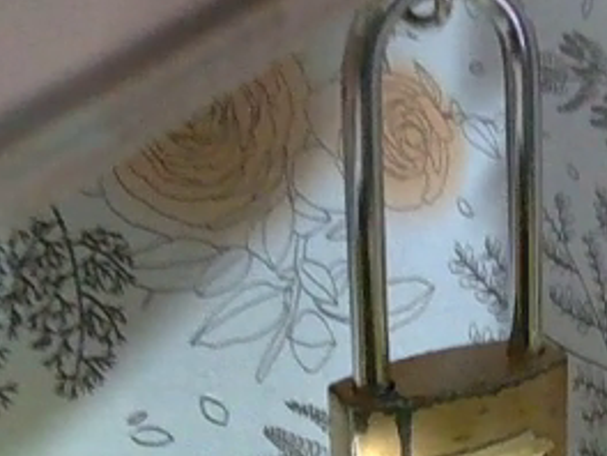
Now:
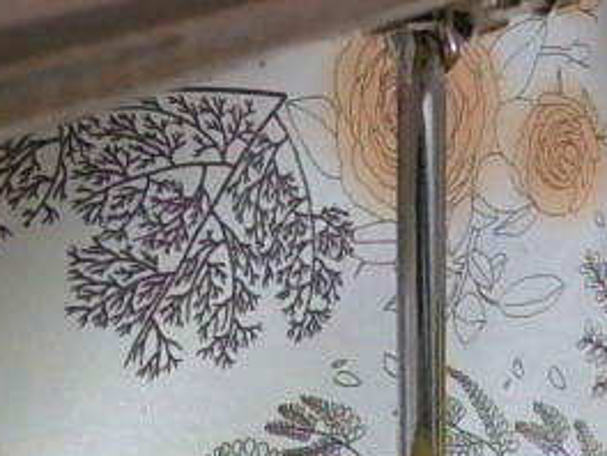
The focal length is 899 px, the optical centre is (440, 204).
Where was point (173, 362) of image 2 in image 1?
out of view
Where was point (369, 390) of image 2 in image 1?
[186, 446]
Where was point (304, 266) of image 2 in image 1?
[67, 304]
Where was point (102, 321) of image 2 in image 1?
out of view
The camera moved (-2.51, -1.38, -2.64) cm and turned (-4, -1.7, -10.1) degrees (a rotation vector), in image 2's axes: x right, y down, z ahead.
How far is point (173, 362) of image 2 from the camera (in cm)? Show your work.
Match in image 1: out of view, so can't triangulate
Depth ≈ 13.3 cm
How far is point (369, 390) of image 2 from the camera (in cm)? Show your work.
Match in image 1: (186, 446)
Lens distortion: small
With the camera's turn undone = (186, 446) rotated by (4, 1.7, 10.1) degrees = (186, 334)
Shift in x = 186 - 369 = -183 px
Pixels from centre = 186 - 440 = -254 px
Depth = (focal length · move right - pixels from centre · move ahead) / shift = (899 · (-2.51) - (-254) · (-2.64)) / (-183) = (-2256.49 - 670.56) / (-183) = -2927.05 / (-183) = 16.0 cm
